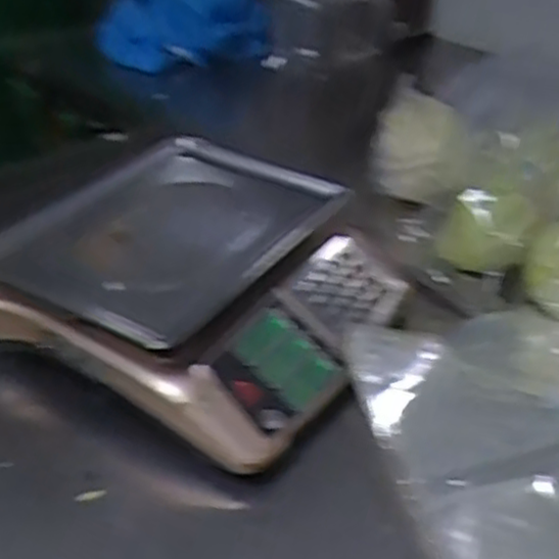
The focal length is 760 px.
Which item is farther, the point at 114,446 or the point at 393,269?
the point at 393,269

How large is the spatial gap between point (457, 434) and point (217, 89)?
0.782 metres

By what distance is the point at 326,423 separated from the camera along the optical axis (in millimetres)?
694

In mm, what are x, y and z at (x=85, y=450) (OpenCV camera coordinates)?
(-189, 166, 739)

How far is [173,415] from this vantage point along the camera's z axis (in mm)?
647

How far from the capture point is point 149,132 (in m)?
1.165

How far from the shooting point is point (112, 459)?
0.723 metres

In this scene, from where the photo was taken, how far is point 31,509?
2.057 feet

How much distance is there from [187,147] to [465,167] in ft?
1.101

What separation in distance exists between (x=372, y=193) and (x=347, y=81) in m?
0.383

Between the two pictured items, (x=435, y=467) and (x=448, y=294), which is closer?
(x=435, y=467)

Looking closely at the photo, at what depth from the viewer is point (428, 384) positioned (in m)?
0.743

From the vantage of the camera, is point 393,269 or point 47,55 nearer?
point 393,269

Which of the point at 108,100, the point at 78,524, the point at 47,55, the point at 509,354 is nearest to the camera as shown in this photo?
the point at 78,524

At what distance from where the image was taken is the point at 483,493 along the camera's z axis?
0.657 m

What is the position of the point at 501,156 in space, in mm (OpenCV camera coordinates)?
(263, -145, 903)

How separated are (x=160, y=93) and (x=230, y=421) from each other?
69.0 centimetres

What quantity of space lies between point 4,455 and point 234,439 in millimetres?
206

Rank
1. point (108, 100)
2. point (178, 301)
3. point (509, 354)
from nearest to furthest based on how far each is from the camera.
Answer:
point (178, 301), point (509, 354), point (108, 100)

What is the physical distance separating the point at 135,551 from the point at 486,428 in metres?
0.339

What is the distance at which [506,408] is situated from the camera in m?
0.730

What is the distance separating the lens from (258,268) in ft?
2.490

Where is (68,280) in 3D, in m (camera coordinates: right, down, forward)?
(-0.183, 0.001, 0.668)
